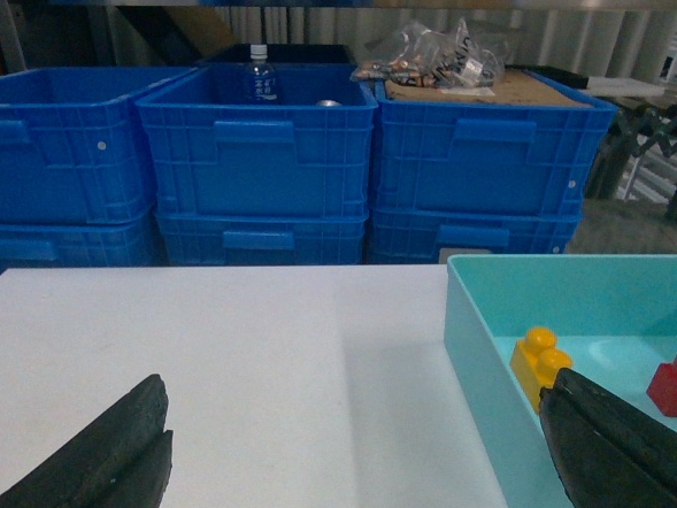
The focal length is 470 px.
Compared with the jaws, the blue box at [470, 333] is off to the right.
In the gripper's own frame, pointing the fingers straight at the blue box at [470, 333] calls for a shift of 121 mm right and 174 mm down.
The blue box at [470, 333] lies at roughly 396 mm from the camera.
